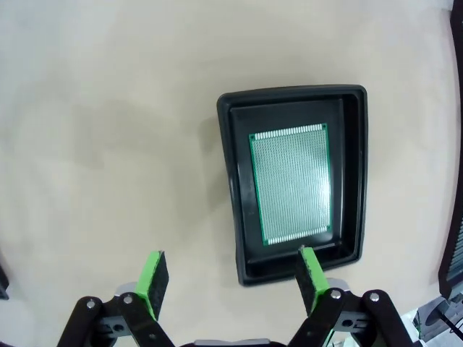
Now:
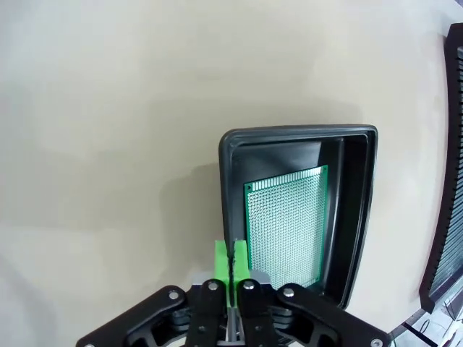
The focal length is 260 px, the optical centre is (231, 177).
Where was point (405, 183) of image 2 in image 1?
[408, 150]
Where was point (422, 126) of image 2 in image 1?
[425, 95]
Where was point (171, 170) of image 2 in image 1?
[185, 122]
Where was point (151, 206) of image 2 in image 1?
[171, 148]
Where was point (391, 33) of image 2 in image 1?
[381, 9]
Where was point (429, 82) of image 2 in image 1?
[432, 54]
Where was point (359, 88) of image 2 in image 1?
[346, 58]
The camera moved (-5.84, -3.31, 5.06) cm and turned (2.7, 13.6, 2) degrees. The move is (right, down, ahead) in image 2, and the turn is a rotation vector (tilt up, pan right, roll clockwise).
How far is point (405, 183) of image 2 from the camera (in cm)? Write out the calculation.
Same point in image 1: (408, 150)
Lens distortion: too large to triangulate
Estimated depth ≈ 25.7 cm
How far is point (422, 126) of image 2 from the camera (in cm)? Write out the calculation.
Same point in image 1: (425, 95)
Lens distortion: too large to triangulate
Estimated depth ≈ 24.8 cm
